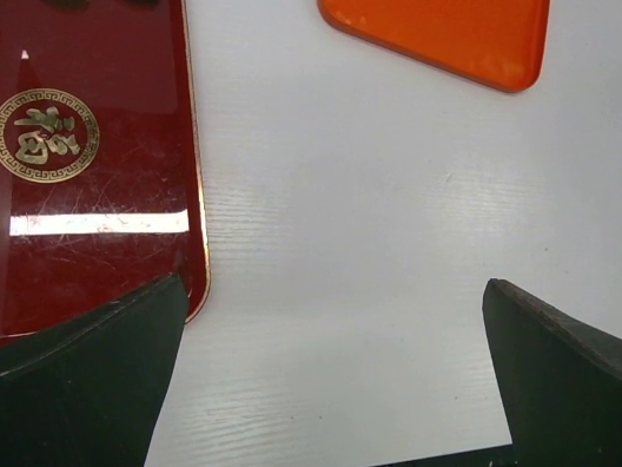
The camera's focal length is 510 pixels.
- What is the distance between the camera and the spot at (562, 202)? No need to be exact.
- It's roughly 15 inches from the lens.
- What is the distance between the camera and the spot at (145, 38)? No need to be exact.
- It's roughly 13 inches from the lens.
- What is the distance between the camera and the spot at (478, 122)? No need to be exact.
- It's roughly 15 inches from the lens.
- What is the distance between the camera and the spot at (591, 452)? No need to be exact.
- It's roughly 3 inches from the lens.
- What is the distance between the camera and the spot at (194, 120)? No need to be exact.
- It's roughly 12 inches from the lens.
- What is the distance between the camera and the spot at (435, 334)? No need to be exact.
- It's roughly 14 inches from the lens.
